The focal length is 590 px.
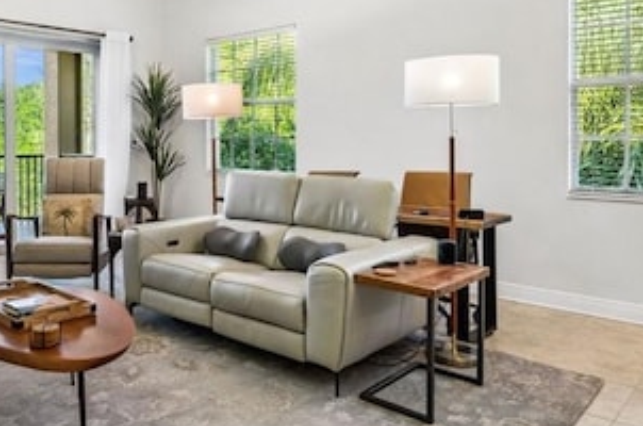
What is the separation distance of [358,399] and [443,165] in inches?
91.6

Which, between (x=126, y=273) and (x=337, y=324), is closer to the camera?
(x=337, y=324)

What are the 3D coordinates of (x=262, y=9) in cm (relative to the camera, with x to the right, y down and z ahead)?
(-59, -199, 557)

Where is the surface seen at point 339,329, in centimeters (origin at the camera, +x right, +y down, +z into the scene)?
(5, 50, 279)

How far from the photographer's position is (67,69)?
5824 millimetres

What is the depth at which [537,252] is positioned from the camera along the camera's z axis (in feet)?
14.8

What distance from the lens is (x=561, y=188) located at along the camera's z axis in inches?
172

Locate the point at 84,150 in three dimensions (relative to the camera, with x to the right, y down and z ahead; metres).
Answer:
(-2.61, -0.68, 6.06)

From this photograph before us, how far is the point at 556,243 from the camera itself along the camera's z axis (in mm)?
4438

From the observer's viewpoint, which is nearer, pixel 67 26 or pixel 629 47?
pixel 629 47

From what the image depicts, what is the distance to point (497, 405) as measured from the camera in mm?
2933

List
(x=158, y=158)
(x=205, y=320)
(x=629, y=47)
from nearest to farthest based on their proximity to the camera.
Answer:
(x=205, y=320) → (x=629, y=47) → (x=158, y=158)

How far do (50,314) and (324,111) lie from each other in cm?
342

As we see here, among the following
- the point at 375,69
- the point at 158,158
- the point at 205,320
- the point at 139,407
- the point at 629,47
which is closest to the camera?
the point at 139,407

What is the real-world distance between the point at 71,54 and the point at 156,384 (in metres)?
4.31

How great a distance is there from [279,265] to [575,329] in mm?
1854

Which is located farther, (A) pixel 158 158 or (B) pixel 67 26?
(A) pixel 158 158

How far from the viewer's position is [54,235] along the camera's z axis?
4340 mm

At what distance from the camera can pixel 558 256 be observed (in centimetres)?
445

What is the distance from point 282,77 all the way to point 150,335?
2.98m

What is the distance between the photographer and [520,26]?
4346 mm

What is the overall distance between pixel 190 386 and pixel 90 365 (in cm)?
90

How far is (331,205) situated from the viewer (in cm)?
376
